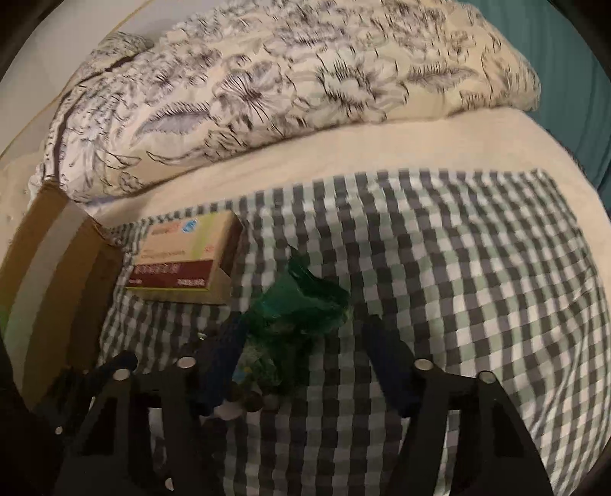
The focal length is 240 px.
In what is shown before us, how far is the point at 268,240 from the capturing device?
18.6 cm

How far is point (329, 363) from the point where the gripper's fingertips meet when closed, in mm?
31

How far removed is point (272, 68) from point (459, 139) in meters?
0.230

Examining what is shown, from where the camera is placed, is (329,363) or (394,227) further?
(394,227)

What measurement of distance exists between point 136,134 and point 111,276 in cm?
19.4

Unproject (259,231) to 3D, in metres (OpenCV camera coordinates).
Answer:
(-0.038, -0.020, 0.192)

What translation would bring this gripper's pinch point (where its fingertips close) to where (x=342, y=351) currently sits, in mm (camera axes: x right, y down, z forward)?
(22, 21, 4)

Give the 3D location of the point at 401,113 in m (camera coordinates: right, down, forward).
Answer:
(0.119, -0.177, 0.235)

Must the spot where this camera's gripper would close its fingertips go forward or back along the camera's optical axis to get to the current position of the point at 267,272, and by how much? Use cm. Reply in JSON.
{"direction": "forward", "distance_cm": 4.5}

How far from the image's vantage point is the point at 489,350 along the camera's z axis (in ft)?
0.321

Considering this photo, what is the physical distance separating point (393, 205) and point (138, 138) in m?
0.329

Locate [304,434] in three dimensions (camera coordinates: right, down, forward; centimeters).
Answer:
(0.0, 10.5, 11.1)

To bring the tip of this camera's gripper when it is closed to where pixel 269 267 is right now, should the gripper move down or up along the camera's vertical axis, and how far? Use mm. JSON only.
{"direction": "up", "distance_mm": 28}

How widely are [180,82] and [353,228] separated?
290 mm

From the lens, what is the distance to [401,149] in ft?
0.707

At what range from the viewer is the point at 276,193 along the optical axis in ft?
0.687

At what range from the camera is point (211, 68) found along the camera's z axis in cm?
21.2

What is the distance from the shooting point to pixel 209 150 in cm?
26.0

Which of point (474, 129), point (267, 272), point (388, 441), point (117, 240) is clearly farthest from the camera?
point (117, 240)

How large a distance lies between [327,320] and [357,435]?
7.2cm

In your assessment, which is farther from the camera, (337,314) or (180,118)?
(180,118)

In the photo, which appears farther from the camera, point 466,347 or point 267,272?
point 267,272

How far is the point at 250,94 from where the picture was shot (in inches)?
8.56

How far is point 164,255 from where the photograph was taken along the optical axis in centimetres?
17.6

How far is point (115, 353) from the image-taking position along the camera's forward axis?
16.7 cm

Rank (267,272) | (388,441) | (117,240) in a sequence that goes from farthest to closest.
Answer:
1. (117,240)
2. (267,272)
3. (388,441)

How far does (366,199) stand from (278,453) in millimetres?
185
